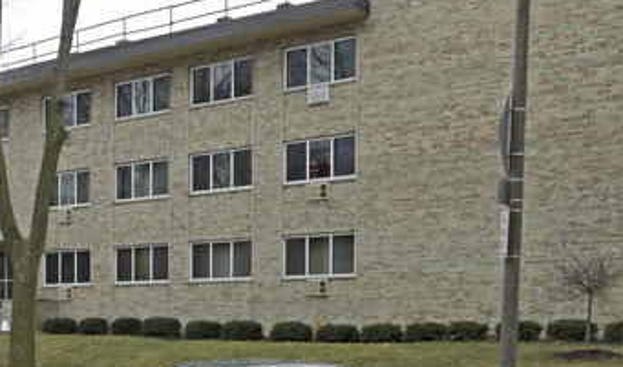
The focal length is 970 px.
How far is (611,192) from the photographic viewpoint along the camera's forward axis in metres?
22.5

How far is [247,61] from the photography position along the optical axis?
97.1 feet

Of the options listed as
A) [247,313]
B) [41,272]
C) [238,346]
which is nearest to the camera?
[238,346]

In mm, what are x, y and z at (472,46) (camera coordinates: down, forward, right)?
(-3505, 24798, 4112)

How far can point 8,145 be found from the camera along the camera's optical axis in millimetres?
36827

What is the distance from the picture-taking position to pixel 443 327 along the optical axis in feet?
78.5

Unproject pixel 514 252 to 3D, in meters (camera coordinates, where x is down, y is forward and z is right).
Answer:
(0.78, 10.99, 2.29)

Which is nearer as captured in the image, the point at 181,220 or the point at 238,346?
the point at 238,346

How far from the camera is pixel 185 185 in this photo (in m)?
30.8

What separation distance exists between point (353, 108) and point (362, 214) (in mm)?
2974

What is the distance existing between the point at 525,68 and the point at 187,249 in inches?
814

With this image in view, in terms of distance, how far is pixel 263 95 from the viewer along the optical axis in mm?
28968

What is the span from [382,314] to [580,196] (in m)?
6.23

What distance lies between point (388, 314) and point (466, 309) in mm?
2320

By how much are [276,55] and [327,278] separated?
6799mm

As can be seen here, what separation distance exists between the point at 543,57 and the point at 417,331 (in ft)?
24.3

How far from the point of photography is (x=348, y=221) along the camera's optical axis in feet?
88.3

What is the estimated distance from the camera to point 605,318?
73.2 ft

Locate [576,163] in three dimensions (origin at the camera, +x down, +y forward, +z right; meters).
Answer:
(-0.48, 23.01, 6.28)

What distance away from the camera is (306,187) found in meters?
27.8

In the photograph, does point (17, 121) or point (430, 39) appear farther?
point (17, 121)

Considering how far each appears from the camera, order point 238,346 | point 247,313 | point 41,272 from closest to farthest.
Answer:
1. point 238,346
2. point 247,313
3. point 41,272
